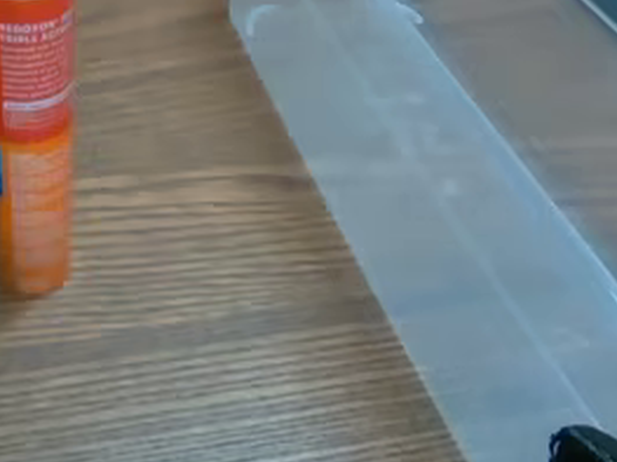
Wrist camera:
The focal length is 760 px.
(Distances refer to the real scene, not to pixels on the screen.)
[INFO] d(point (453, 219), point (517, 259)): 2.7 centimeters
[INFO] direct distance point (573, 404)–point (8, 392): 16.1 centimeters
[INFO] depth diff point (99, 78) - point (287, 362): 7.2 centimeters
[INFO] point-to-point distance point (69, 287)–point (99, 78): 11.7 centimeters
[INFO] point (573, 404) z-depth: 21.0 centimeters
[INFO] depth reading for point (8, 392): 22.9 centimeters
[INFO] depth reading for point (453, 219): 24.0 centimeters
